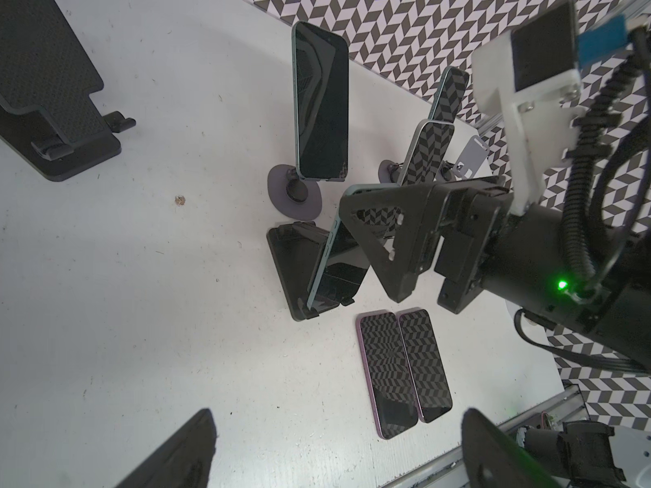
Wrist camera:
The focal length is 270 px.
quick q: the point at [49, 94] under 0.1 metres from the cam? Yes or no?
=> No.
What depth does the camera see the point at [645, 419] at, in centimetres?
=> I'd estimate 51.3 centimetres.
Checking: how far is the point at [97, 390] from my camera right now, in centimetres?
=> 22.1 centimetres, roughly.
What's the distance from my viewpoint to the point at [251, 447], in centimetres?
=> Roughly 25.6 centimetres.
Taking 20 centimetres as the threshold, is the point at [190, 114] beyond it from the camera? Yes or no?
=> Yes.
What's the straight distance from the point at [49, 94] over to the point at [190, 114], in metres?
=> Somewhere around 0.153 metres.
